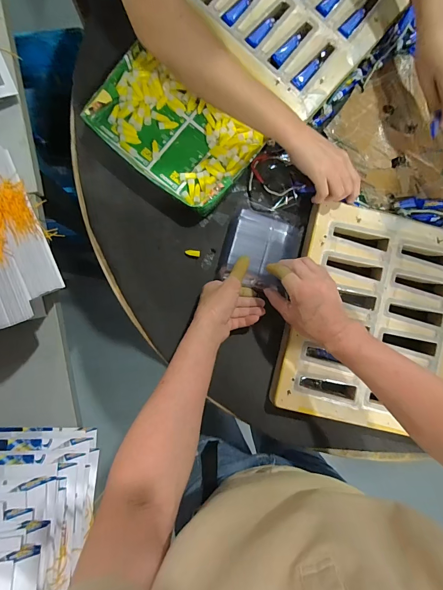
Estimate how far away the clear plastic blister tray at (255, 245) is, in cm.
52.9
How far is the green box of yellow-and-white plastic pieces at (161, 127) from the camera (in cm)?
52.4
